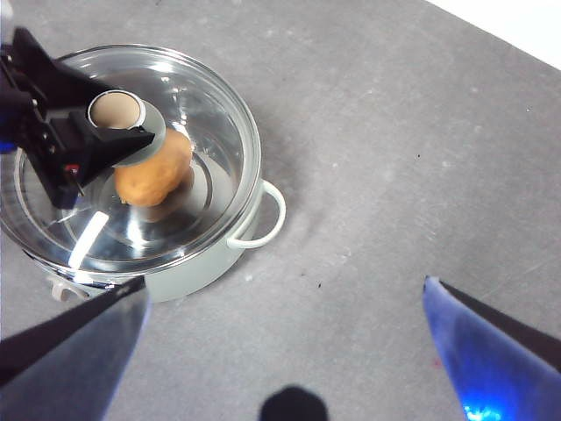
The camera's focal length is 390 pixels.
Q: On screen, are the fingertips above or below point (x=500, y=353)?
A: above
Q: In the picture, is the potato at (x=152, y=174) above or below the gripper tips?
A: above
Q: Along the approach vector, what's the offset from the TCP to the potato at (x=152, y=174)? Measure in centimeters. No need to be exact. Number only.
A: 27
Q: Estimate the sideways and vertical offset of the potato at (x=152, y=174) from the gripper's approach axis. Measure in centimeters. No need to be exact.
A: left by 14, down by 4
